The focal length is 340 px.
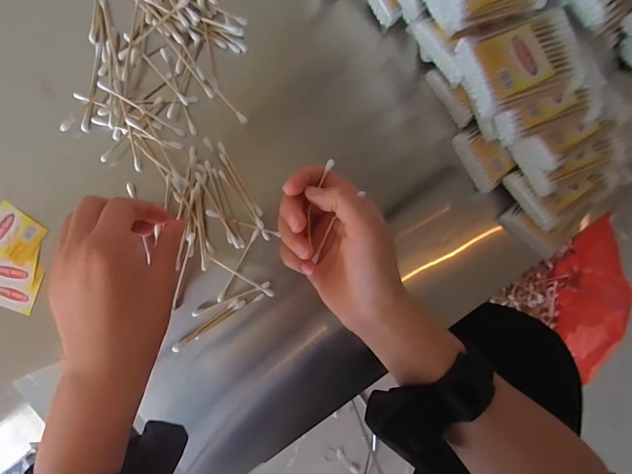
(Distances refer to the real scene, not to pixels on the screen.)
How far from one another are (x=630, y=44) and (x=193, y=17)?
1.099 ft

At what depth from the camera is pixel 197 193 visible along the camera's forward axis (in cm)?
28.1

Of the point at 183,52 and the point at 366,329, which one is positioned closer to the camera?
the point at 366,329

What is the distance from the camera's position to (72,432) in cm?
18.6

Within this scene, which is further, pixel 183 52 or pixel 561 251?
pixel 561 251

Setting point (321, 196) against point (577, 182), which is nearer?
point (321, 196)

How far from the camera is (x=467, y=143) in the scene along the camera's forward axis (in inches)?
11.84

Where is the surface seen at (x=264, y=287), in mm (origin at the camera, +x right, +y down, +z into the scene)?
(-46, 45, 293)

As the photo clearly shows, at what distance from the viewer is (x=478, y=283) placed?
0.324 meters

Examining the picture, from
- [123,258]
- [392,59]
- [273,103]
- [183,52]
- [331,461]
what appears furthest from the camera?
[331,461]

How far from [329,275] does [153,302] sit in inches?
5.03

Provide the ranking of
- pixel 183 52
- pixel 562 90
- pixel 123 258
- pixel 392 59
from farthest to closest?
pixel 392 59 → pixel 183 52 → pixel 562 90 → pixel 123 258

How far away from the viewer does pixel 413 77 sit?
322 mm

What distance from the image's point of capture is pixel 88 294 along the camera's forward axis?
198mm

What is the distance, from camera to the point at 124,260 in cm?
21.2

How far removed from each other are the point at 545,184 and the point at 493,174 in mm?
40

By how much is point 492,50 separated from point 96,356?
0.319 meters

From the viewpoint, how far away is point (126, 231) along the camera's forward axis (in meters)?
0.226

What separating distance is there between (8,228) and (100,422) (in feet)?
0.630

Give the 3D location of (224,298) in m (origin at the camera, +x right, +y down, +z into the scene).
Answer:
(-0.082, 0.055, 0.293)

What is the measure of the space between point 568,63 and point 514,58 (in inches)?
1.49

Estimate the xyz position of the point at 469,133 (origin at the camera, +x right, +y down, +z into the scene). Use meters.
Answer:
(0.135, -0.091, 0.303)

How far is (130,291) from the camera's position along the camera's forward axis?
0.210m
